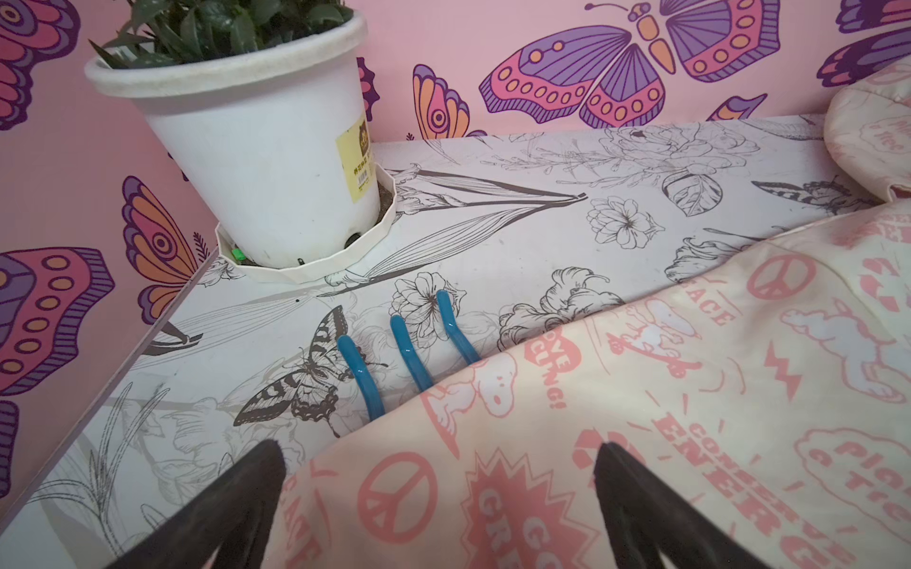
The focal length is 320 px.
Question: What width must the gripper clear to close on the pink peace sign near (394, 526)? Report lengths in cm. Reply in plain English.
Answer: Approximately 3.0 centimetres.

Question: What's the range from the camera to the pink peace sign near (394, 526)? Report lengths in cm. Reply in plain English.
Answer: About 12.0 centimetres.

